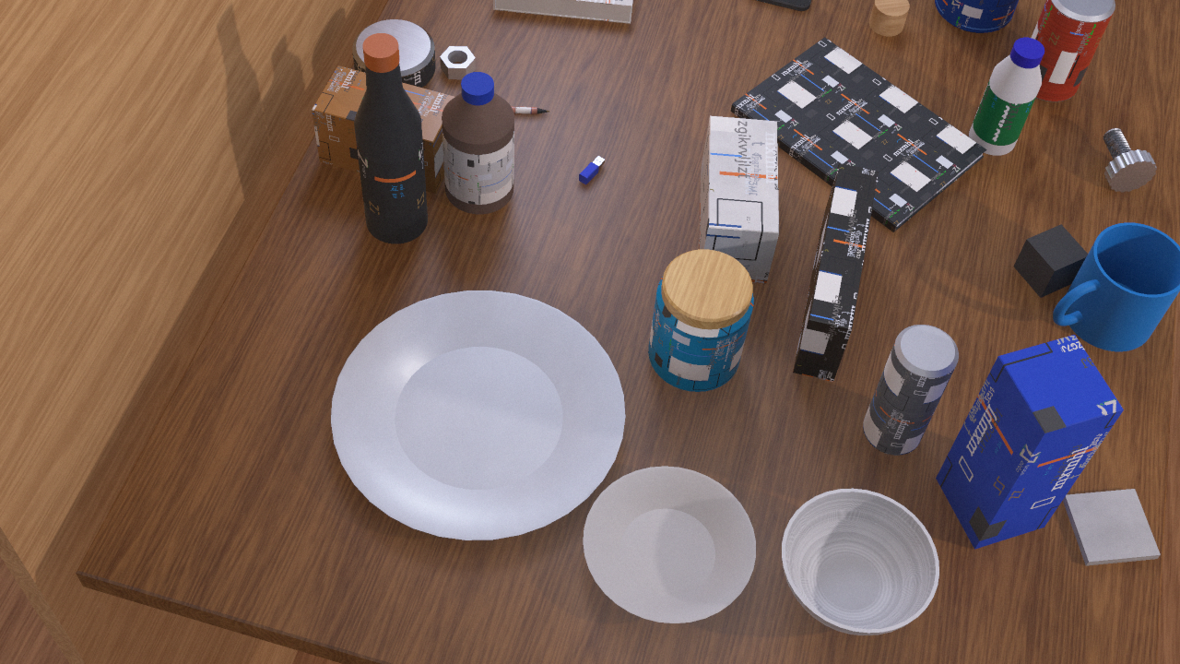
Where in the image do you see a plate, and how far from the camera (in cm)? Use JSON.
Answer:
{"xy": [477, 415], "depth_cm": 126.4}

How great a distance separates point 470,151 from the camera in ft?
4.354

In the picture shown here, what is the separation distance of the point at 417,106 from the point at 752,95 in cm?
36.0

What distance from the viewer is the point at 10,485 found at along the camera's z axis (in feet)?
3.604

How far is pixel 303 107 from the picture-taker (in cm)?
150.9

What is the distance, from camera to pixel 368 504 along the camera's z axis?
121.2 cm

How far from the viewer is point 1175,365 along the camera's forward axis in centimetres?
242.0

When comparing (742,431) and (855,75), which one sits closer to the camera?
(742,431)

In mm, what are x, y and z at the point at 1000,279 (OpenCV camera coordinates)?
(400, -51, 1387)

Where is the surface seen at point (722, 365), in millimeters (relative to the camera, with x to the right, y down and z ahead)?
(117, 30, 1261)

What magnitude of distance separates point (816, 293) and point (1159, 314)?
1.064ft

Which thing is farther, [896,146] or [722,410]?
[896,146]

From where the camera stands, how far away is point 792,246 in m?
1.398

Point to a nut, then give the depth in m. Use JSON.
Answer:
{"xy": [454, 57], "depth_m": 1.513}

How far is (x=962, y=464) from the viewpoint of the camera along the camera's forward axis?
1.199 meters

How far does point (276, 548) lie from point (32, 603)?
229 millimetres

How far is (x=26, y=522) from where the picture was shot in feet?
3.737

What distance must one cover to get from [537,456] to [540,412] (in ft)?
0.149

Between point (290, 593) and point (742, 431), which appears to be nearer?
point (290, 593)
